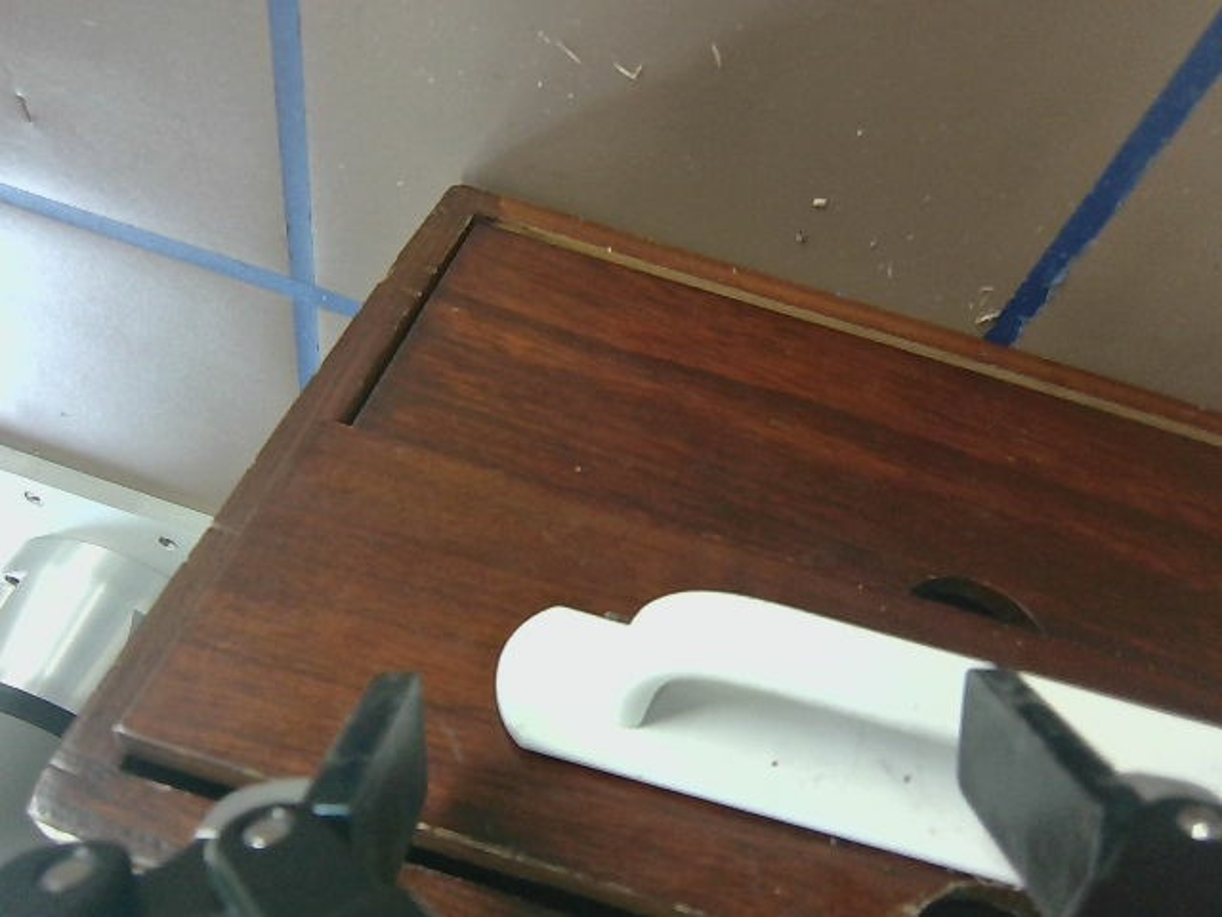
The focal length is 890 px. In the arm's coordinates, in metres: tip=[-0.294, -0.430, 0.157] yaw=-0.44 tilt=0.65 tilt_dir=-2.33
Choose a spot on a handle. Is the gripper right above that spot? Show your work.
Handle: at (766, 717)
Where the gripper would land: (690, 673)
Gap right in the image ~ 0.015 m
Gap up in the image ~ -0.005 m
Image right, in the arm's axes = (cos(yaw), sin(yaw)) = (cos(-0.44), sin(-0.44)) = (0.905, -0.426)
Image up, in the arm's axes = (-sin(yaw), cos(yaw)) = (0.426, 0.905)
Move = gap right * image right + gap up * image up = 0.015 * (0.905, -0.426) + (-0.005) * (0.426, 0.905) = (0.011, -0.011) m
Target = tip + move = (-0.294, -0.430) + (0.011, -0.011) = (-0.283, -0.441) m
Length of the move = sqrt(0.011**2 + (-0.011)**2) = 0.016 m
Lined up (within 0.02 m)? 0.016 < 0.02, so yes
